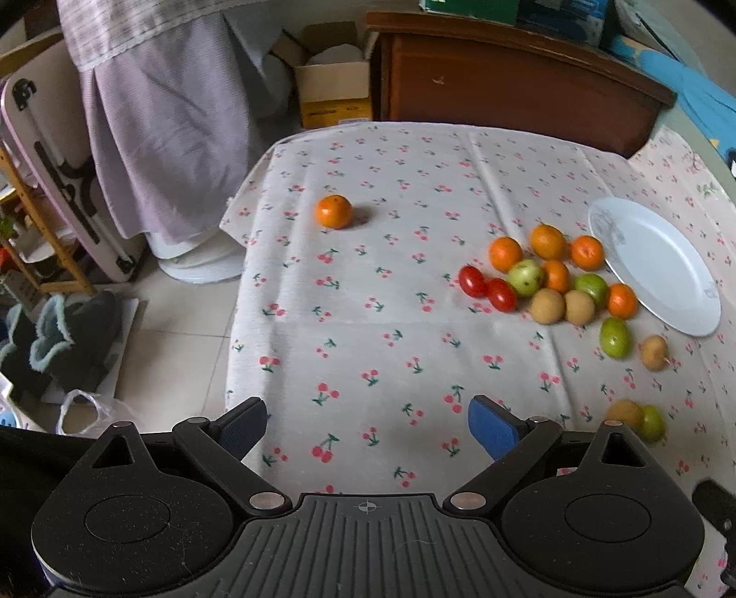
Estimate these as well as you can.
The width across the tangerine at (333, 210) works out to 0.033 m.
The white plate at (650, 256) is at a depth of 0.293 m.
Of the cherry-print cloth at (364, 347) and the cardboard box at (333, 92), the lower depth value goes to the cherry-print cloth.
